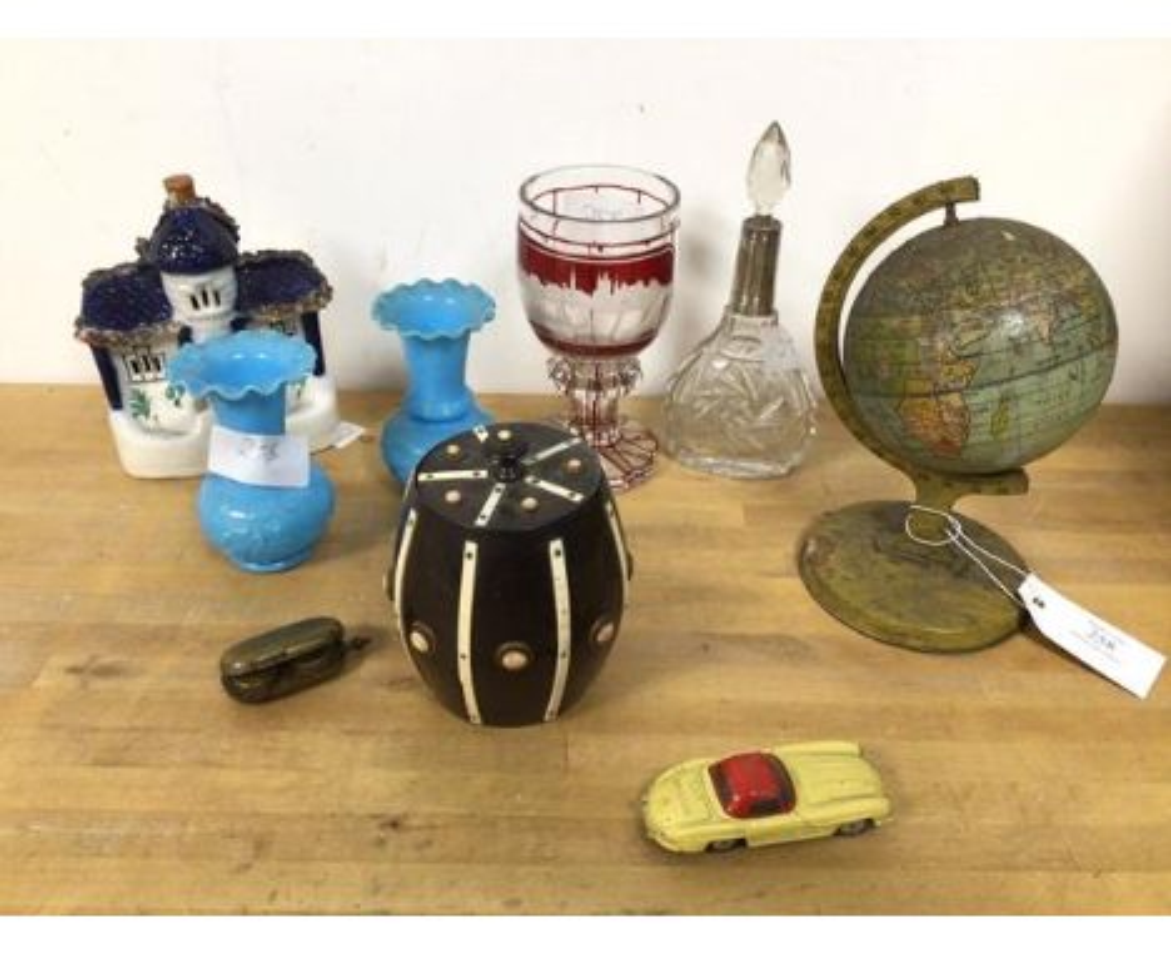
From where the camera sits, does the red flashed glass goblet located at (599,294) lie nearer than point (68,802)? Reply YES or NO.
NO

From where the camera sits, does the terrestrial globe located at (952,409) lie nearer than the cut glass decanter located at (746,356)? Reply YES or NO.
YES

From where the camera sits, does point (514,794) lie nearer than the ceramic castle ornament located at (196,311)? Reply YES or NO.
YES

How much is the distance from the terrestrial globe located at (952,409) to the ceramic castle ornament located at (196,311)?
About 35.4 cm.

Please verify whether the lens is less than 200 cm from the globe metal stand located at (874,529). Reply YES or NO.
YES

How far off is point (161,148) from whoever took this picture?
That's 82.0 cm.

